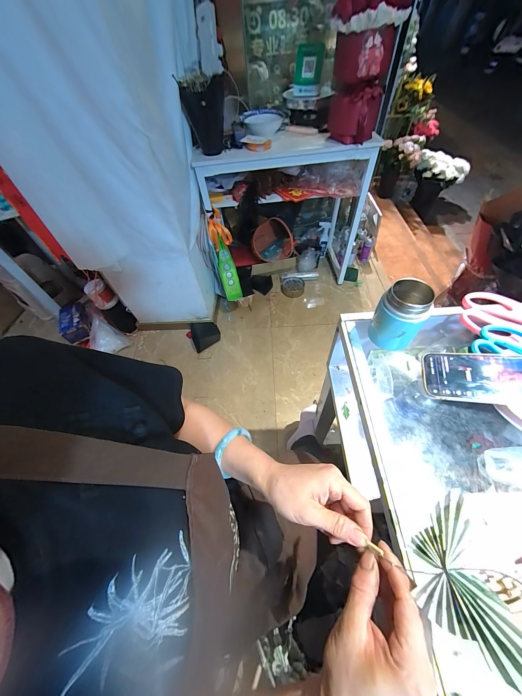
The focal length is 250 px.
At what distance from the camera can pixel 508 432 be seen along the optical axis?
332 mm

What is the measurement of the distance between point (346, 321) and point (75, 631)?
1.559 ft

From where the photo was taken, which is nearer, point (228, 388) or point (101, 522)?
point (101, 522)

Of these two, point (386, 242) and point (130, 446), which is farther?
point (386, 242)

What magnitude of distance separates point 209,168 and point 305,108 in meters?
0.49

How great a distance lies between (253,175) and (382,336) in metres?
1.03

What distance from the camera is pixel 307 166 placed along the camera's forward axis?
1.07 m

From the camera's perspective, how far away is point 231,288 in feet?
4.44

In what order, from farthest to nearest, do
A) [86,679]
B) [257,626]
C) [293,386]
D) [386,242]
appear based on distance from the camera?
[386,242] → [293,386] → [257,626] → [86,679]

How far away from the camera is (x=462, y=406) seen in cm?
35.8

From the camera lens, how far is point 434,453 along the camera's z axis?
33.0 centimetres

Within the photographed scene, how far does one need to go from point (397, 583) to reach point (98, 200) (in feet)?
3.99

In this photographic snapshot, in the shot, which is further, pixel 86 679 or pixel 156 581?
pixel 156 581

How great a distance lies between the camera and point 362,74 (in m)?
0.82

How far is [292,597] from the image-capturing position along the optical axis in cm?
43.4

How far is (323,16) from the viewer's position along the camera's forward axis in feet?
3.53

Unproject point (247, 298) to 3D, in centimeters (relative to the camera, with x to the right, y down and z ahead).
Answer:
(-8.7, -31.4, 156.8)

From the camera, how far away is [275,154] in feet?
3.31

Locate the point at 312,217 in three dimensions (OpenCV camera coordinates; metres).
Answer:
(0.372, -0.943, 1.799)

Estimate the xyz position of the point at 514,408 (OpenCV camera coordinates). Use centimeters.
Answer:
(34.0, 8.1, 33.4)

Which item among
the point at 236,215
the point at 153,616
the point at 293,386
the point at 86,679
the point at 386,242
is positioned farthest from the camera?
the point at 386,242

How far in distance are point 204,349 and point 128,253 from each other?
576mm

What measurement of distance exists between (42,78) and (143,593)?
1.14m
